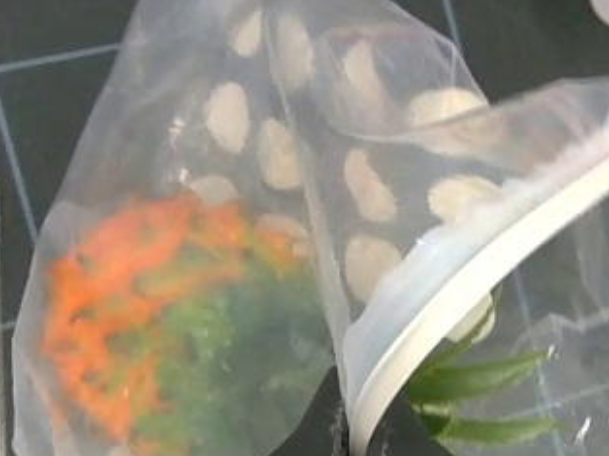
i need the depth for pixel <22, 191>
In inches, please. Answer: 13.5
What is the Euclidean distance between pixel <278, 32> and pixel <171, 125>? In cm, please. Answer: 4.5
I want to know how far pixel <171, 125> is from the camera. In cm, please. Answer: 24.6
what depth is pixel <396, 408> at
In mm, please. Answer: 116
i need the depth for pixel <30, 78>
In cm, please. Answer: 34.8
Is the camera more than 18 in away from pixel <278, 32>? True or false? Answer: False.
